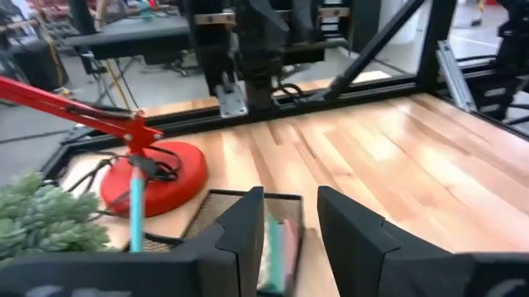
**Question:** How far laterally do the gripper fingers have to travel to be aligned with the teal pen near [135, 202] (centimetres)?
**Answer:** 10.0 left

**Question:** If the gripper moves 10 cm in the direction it points, is it still short of the teal pen near [135, 202], or not? Reply YES or NO.
**Answer:** NO

**Question:** For alignment with the teal pen near [135, 202], how much vertical motion in the tool frame does the gripper need (centimetres)?
**Answer:** 4.0 down

